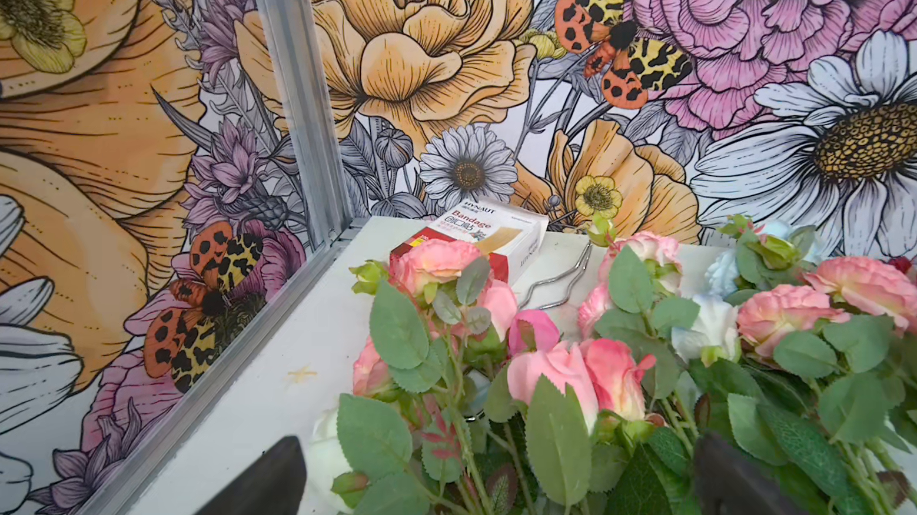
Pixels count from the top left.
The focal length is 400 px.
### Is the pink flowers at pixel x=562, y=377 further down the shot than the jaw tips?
No

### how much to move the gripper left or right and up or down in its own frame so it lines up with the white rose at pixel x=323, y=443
0.106 meters to the left, 0.118 meters down

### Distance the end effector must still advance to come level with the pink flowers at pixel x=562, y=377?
Approx. 0.107 meters

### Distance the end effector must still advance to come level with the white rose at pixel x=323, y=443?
Approx. 0.093 meters

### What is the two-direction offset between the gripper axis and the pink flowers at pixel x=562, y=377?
0.034 meters to the right, 0.083 meters down

